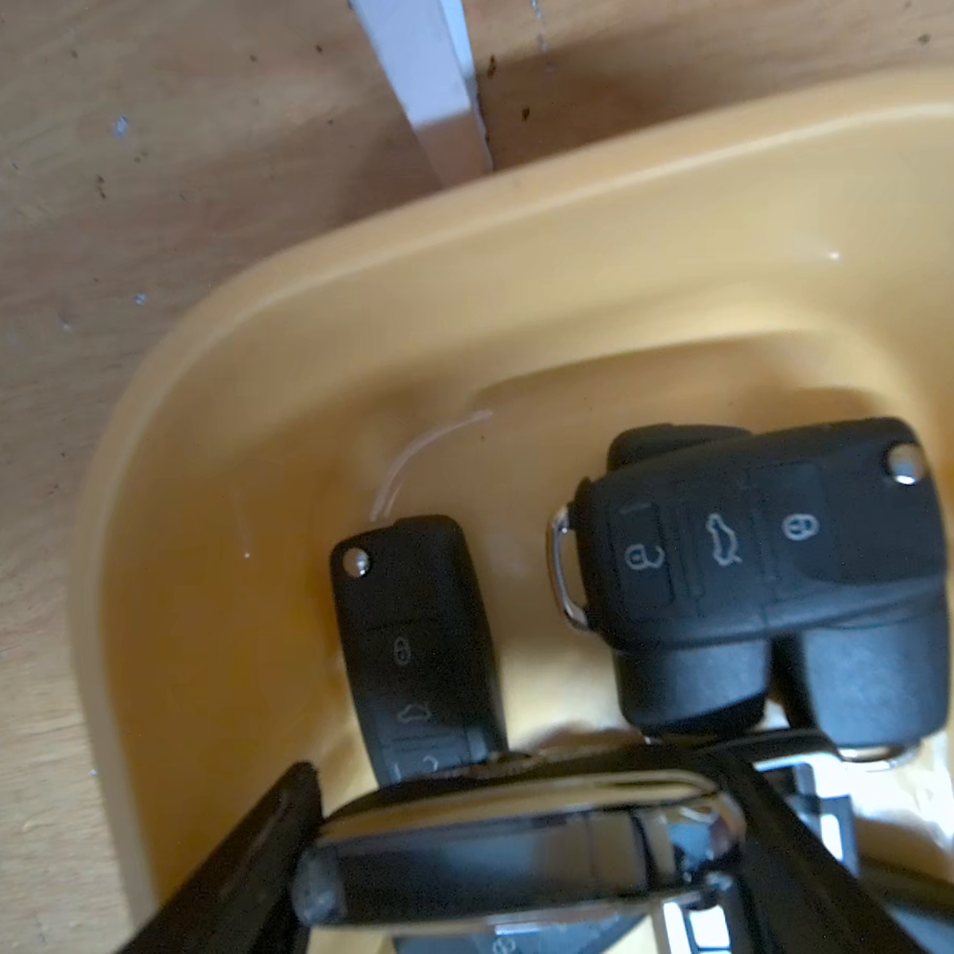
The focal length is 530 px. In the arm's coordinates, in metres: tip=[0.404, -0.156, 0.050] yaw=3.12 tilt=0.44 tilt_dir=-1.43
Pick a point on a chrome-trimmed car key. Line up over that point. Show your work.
Chrome-trimmed car key: at (469, 859)
Where the gripper would land: (508, 785)
Gap right in the image ≈ -0.003 m
Gap up in the image ≈ 0.008 m (as if seen from straight overhead; perspective puts the point's pixel below the landing spot)
Image right, in the arm's axes = (cos(yaw), sin(yaw)) = (cos(3.12), sin(3.12)) = (-1.000, 0.022)
Image up, in the arm's axes = (-sin(yaw), cos(yaw)) = (-0.022, -1.000)
Move = gap right × image right + gap up × image up = -0.003 × (-1.000, 0.022) + 0.008 × (-0.022, -1.000) = (0.003, -0.008) m
Goal = tip + move = (0.404, -0.156) + (0.003, -0.008) = (0.407, -0.164) m
Length of the move = √(0.003² + (-0.008)²) = 0.009 m
Lined up before the move (within 0.02 m)? 0.009 < 0.02, so yes
